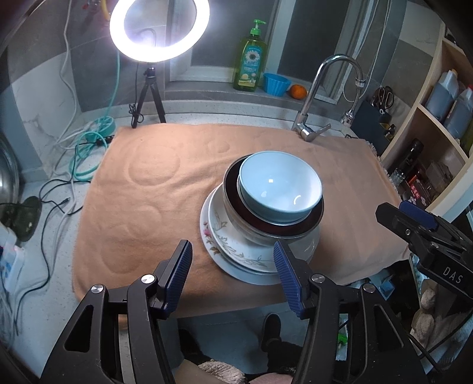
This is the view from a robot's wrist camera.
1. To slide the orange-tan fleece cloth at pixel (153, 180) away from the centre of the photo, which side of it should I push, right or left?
Right.
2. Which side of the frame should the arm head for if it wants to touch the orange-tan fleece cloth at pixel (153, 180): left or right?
Left.
